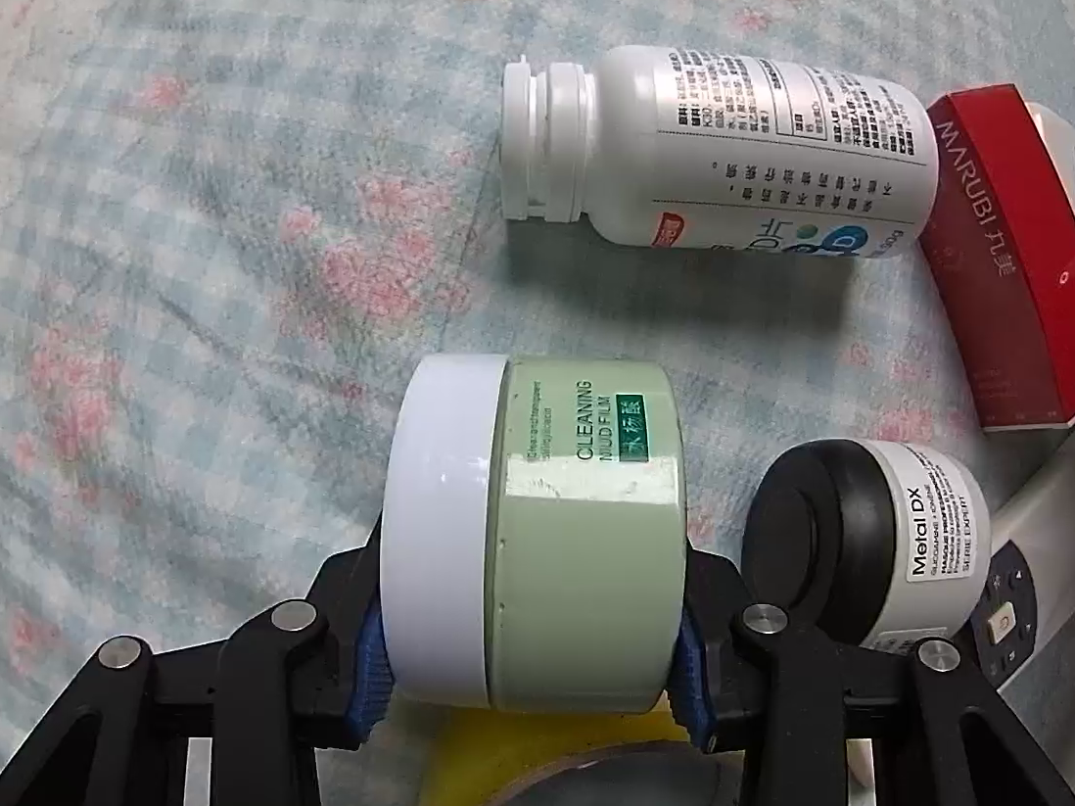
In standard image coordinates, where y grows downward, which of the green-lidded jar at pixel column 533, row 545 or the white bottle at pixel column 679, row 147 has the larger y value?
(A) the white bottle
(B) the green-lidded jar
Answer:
B
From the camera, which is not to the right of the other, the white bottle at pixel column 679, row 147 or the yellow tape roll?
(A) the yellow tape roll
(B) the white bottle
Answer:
A
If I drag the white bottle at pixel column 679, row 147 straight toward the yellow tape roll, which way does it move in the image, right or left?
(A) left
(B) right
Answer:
A
